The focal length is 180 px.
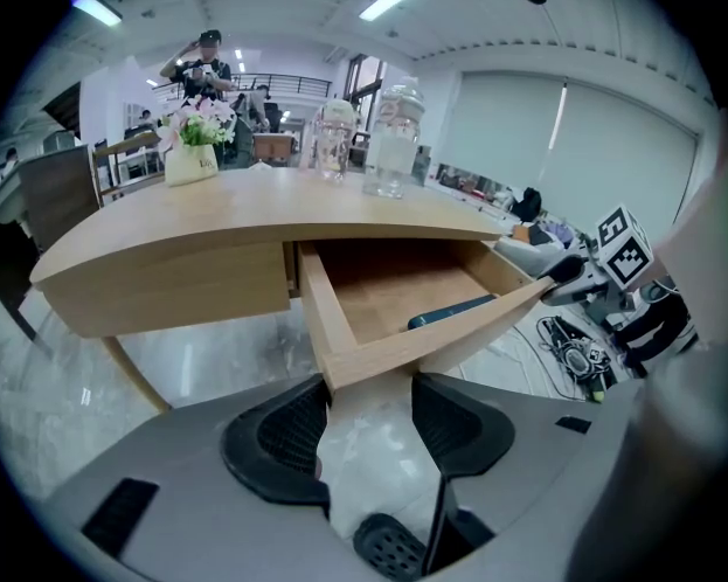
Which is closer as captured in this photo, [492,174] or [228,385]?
[228,385]

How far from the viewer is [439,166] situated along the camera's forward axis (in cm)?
255.5

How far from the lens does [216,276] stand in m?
0.133

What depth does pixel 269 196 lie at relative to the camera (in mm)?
183

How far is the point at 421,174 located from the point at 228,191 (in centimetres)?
331.2

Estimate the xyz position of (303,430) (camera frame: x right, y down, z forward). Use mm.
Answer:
(-29, 66, 68)

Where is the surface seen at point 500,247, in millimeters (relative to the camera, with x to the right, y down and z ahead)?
(1251, -399, 1357)

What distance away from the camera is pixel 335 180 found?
0.339m

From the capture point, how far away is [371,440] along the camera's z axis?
0.362 meters

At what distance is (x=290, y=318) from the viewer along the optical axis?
0.596 meters

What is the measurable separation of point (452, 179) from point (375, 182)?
3.135 meters

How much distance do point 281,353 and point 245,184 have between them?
45.3 centimetres

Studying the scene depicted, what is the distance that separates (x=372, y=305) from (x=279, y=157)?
3.309 metres

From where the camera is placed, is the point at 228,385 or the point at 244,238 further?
the point at 228,385

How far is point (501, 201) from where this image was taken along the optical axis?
1.806 meters

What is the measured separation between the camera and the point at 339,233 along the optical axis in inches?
5.90

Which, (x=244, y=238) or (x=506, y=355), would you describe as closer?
(x=244, y=238)

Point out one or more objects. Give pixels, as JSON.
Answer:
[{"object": "flower pot", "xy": [193, 149]}]
